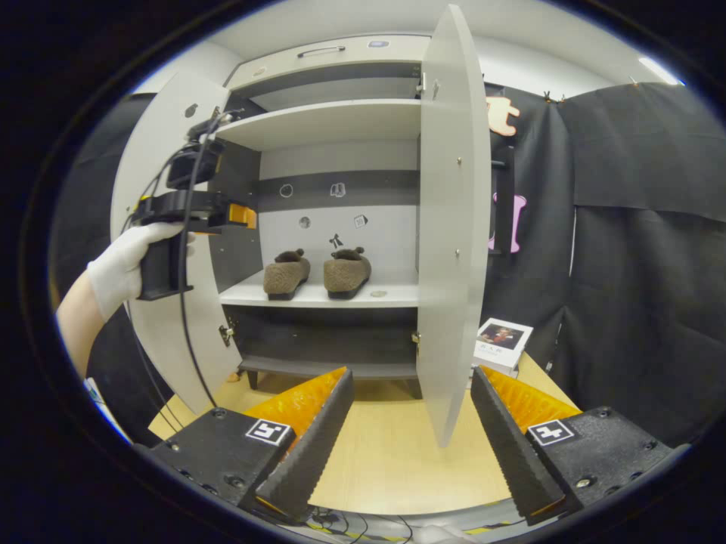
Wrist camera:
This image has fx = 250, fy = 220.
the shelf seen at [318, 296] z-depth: 0.520 meters
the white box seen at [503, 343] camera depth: 0.612 meters
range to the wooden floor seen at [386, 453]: 0.361 meters
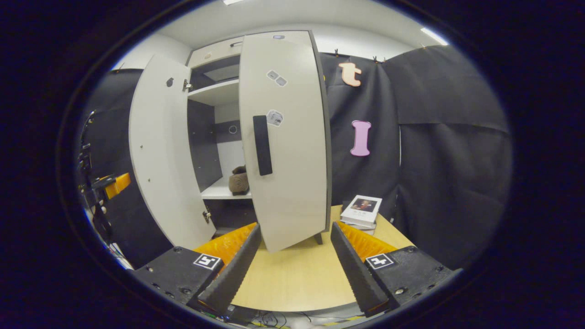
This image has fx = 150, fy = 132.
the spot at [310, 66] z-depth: 0.364 meters
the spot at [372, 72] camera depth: 0.853 meters
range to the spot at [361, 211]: 0.676 meters
